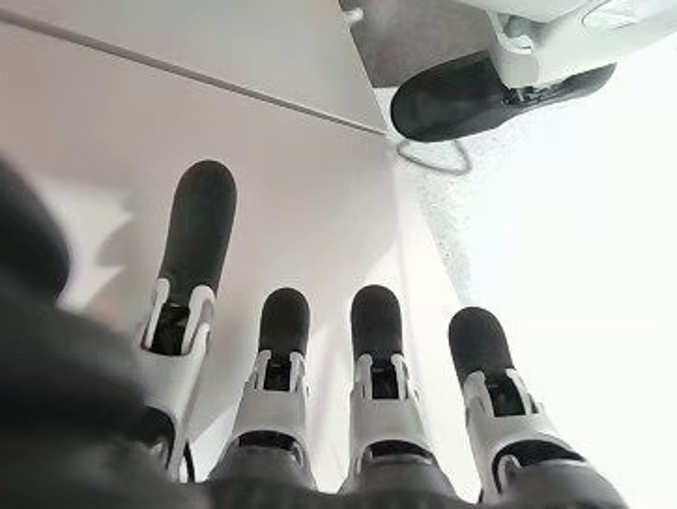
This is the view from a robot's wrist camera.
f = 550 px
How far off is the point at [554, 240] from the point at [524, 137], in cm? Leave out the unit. 9.7
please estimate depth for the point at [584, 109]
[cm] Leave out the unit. 51.4
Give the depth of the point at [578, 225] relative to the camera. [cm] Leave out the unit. 52.6
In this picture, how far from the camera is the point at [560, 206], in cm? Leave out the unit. 52.8
